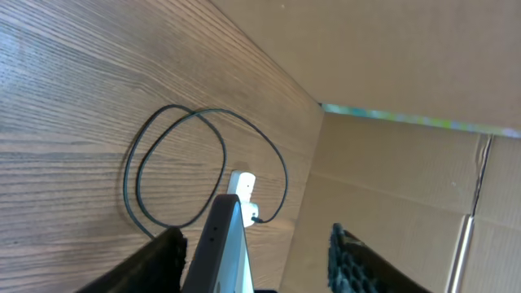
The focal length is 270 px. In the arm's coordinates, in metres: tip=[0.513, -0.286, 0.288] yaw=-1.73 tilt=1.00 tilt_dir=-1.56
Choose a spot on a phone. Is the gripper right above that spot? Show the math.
Phone: at (226, 243)
Spot straight below the gripper: (242, 233)
Error right in the picture ≈ -0.014 m
Error up in the picture ≈ 0.006 m (as if seen from straight overhead; perspective puts the point's pixel below the landing spot)
Picture right, in the arm's axes = (cos(yaw), sin(yaw)) = (cos(-1.73), sin(-1.73)) = (-0.159, -0.987)
Picture up, in the arm's axes = (-sin(yaw), cos(yaw)) = (0.987, -0.159)
Move = error right × picture right + error up × picture up = -0.014 × (-0.159, -0.987) + 0.006 × (0.987, -0.159) = (0.008, 0.013) m
Target = tip + move = (0.513, -0.286) + (0.008, 0.013) = (0.521, -0.273) m
Distance to move = √(0.008² + 0.013²) = 0.015 m
Lined up (within 0.02 m)? 0.015 < 0.02, so yes
